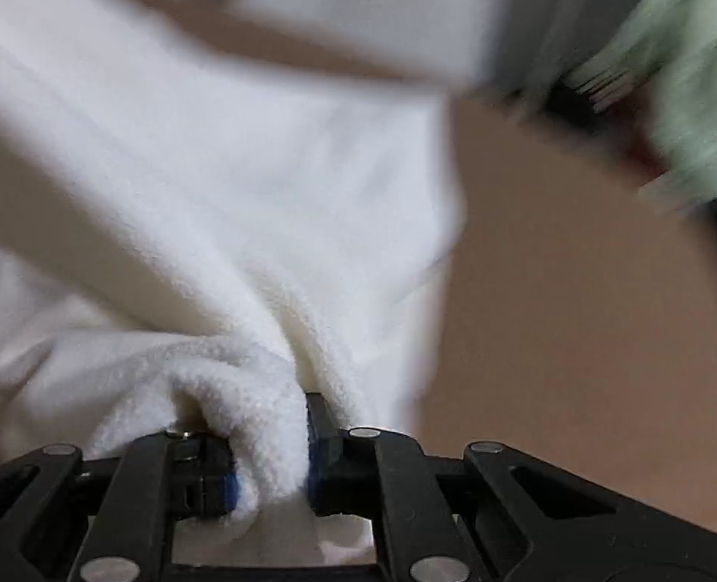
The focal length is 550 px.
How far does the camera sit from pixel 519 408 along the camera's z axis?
1.375 feet

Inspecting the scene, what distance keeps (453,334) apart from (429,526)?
389mm

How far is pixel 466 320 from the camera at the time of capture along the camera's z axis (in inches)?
18.51

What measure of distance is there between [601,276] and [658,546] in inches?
21.55

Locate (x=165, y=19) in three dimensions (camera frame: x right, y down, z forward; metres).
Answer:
(-0.249, -0.369, 0.657)

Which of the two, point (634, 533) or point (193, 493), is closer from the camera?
point (634, 533)

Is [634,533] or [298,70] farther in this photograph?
[298,70]

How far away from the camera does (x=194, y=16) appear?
684mm

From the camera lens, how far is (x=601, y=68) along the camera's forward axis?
122.4 cm

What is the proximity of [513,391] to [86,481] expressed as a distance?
0.393 metres

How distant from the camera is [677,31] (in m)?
1.104

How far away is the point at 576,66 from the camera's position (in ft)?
4.052

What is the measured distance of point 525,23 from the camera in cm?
119.8

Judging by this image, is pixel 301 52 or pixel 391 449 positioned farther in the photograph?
pixel 301 52

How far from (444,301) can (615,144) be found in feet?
3.471

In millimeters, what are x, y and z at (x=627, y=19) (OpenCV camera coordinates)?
(661, -632, 1110)

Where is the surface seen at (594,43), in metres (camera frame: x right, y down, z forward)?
(0.591, -0.592, 1.182)

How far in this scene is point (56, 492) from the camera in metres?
0.071

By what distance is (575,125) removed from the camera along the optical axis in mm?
1272

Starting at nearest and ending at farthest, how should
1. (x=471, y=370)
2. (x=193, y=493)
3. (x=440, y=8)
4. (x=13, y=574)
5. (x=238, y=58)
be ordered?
(x=13, y=574) < (x=193, y=493) < (x=471, y=370) < (x=238, y=58) < (x=440, y=8)

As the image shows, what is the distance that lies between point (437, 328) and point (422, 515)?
1.238 feet

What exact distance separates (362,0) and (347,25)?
0.201 ft

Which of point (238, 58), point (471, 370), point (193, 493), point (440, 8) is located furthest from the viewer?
point (440, 8)
